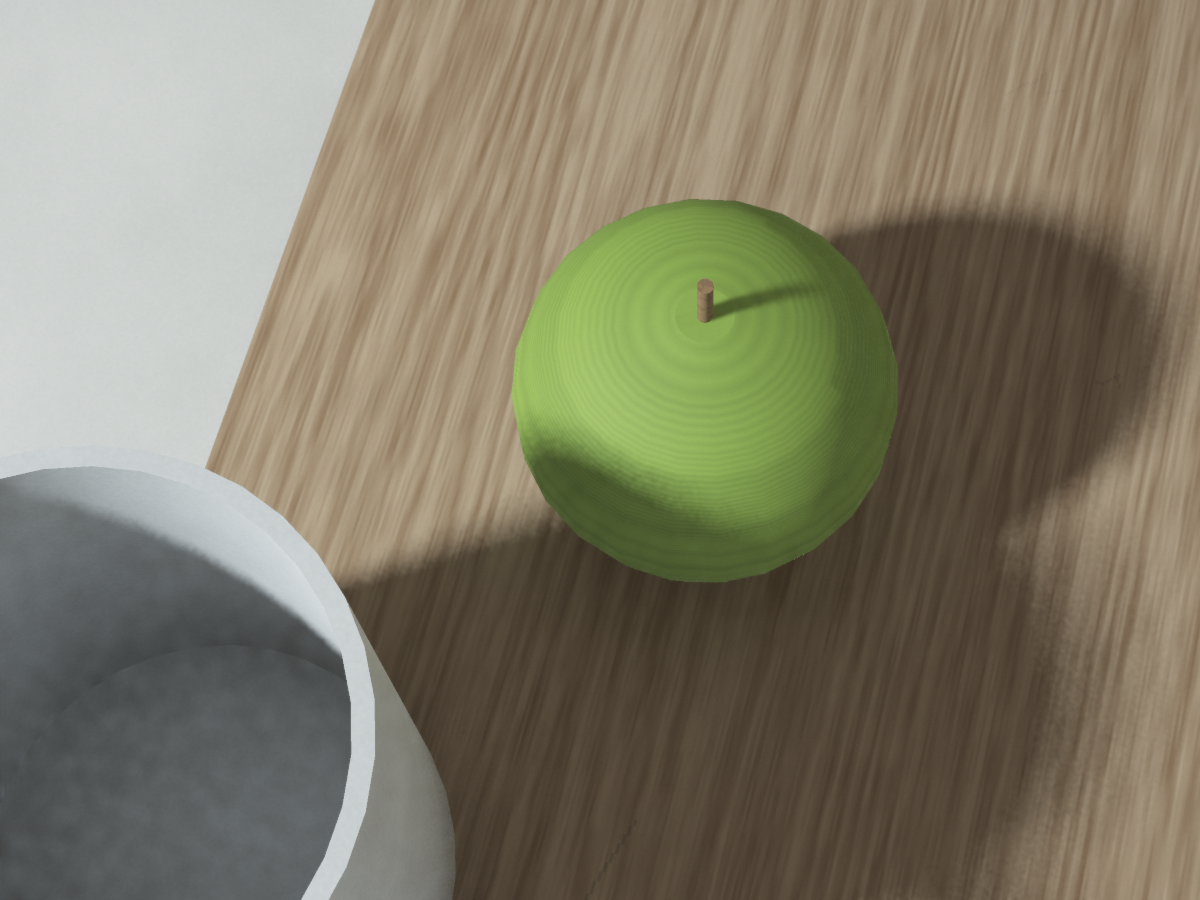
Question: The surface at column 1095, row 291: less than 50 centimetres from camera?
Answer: Yes

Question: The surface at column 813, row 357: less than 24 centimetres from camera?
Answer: No

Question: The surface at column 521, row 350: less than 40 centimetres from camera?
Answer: Yes

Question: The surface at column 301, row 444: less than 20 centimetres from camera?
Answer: No

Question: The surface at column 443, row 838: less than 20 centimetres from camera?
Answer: No

